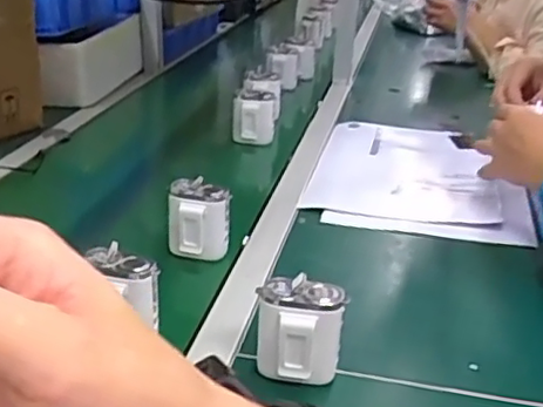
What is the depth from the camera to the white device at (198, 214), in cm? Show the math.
Edges: (198, 176), (198, 261)
Real span parallel to the image plane ≈ 9.7 cm
Apparent span = 261 - 176 = 85 px
Focal length ≈ 700 px
Depth = focal length * real span / apparent span = 700 * 9.7 / 85 = 79.9 cm
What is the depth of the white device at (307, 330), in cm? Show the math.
Edges: (301, 272), (301, 384)
Real span parallel to the image plane ≈ 9.3 cm
Apparent span = 384 - 272 = 112 px
Depth = focal length * real span / apparent span = 700 * 9.3 / 112 = 58.1 cm
